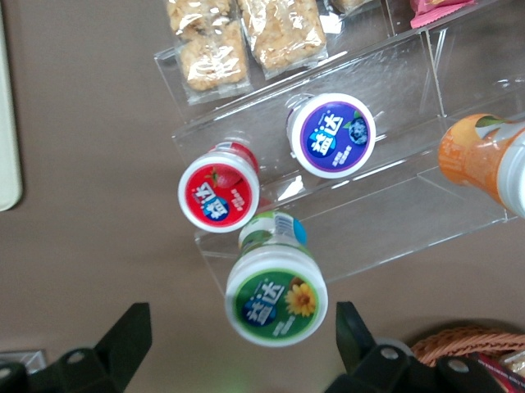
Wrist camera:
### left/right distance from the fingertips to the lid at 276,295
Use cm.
right by 1.5

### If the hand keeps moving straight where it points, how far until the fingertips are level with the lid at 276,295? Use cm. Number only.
0.9

